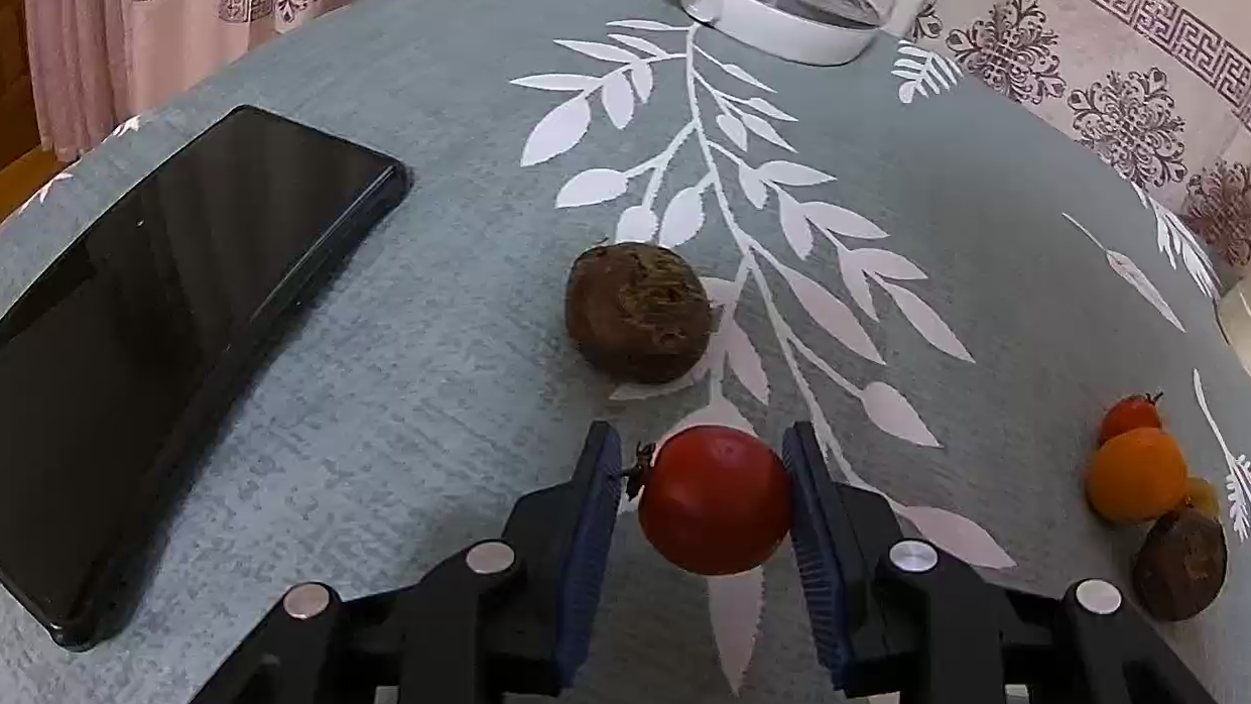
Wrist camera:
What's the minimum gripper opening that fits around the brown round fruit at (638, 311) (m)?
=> 0.039m
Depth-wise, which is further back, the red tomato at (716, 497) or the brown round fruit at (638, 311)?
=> The brown round fruit
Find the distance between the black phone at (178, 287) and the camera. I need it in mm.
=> 115mm
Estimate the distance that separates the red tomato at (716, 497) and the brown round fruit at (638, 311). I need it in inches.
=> 2.5in
